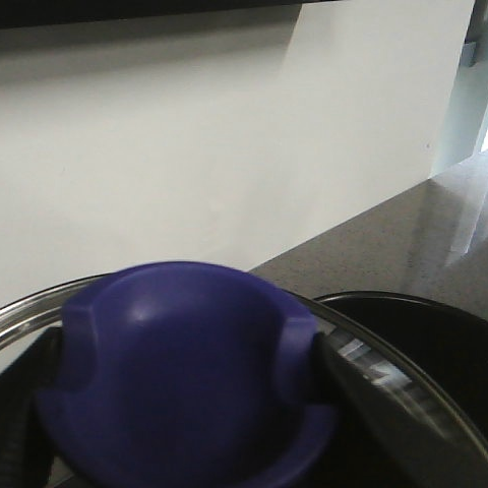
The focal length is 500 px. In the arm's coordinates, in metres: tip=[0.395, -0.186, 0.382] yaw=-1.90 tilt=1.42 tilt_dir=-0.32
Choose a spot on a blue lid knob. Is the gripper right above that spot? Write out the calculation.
Blue lid knob: at (184, 371)
Spot straight below the gripper: (183, 366)
Gap right in the picture: about 0.000 m
Gap up in the picture: about -0.006 m
Picture right, in the arm's axes = (cos(yaw), sin(yaw)) = (cos(-1.90), sin(-1.90)) = (-0.323, -0.946)
Picture up, in the arm's axes = (-sin(yaw), cos(yaw)) = (0.946, -0.323)
Move = gap right * picture right + gap up * picture up = 0.000 * (-0.323, -0.946) + (-0.006) * (0.946, -0.323) = (-0.006, 0.002) m
New position = tip + move = (0.395, -0.186) + (-0.006, 0.002) = (0.389, -0.184) m
Distance to move = sqrt((-0.006)^2 + 0.002^2) = 0.006 m
Lined up (within 0.02 m)? 0.006 < 0.02, so yes
